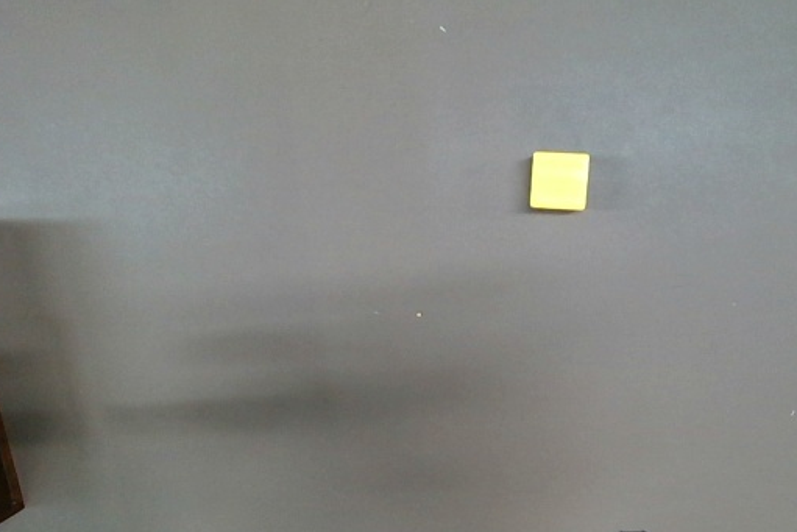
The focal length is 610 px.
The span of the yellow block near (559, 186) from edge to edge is 4.8 cm.
